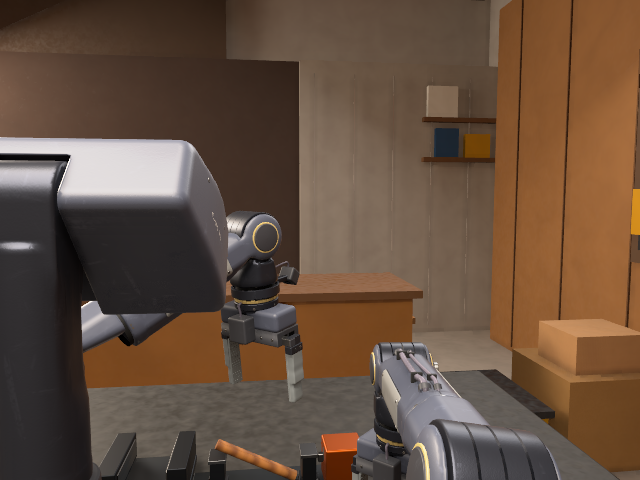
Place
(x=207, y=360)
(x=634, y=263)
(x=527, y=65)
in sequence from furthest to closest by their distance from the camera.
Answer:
(x=527, y=65)
(x=634, y=263)
(x=207, y=360)

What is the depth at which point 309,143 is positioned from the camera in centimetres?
565.8

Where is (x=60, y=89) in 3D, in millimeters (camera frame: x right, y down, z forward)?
(-2741, -1589, 5356)

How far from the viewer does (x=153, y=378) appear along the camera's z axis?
10.212 feet

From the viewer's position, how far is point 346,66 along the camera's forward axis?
5.64 metres

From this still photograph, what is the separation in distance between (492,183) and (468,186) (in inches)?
12.45

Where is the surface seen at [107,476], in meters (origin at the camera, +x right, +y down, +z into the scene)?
(-0.501, 0.557, 1.195)

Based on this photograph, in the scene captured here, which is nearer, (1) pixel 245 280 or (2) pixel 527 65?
(1) pixel 245 280

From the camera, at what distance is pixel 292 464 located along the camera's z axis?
1416 mm

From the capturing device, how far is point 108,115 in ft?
17.84

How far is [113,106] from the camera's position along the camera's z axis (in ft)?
17.84

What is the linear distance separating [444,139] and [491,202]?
37.36 inches

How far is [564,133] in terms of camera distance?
14.201 feet

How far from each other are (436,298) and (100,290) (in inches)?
234.15

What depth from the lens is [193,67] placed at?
18.073 feet

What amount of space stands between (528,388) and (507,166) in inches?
106.95

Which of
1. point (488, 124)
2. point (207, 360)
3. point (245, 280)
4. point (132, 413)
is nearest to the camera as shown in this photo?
point (245, 280)

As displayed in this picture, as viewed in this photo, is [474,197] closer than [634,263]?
No

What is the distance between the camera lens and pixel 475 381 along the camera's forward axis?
2.06 meters

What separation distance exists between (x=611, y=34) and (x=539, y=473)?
4.31 m

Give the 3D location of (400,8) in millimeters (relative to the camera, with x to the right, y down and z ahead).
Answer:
(937, -2694, 5901)

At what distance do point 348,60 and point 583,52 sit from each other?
2.60 metres

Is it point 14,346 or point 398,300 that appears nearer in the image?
point 14,346
